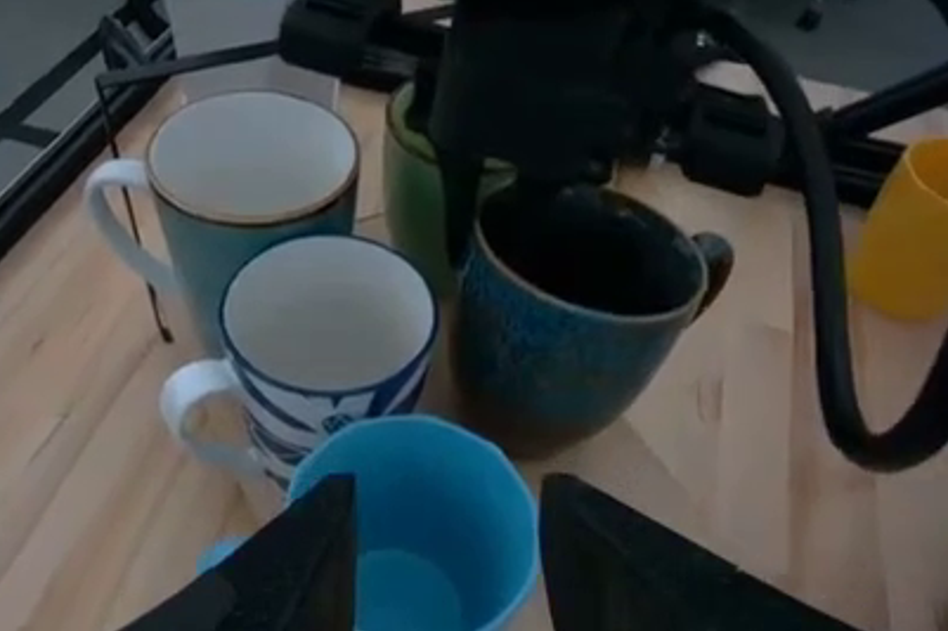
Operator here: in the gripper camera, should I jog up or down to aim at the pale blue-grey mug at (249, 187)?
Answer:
up
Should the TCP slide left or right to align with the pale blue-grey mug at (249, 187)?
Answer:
left
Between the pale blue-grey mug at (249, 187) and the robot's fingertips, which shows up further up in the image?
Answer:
the pale blue-grey mug at (249, 187)
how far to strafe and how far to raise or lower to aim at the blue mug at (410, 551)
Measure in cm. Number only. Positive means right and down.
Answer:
[-0.2, 13.0]
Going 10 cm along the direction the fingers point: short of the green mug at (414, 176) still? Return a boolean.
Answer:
true
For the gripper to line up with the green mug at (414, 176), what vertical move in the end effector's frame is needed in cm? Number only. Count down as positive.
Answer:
-2.3
